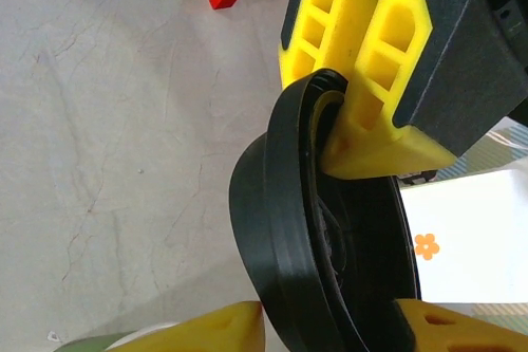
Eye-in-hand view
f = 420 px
The planar move that aligns the end effector with the black lid near (323, 240) is 0.001 m to the left and 0.024 m up.
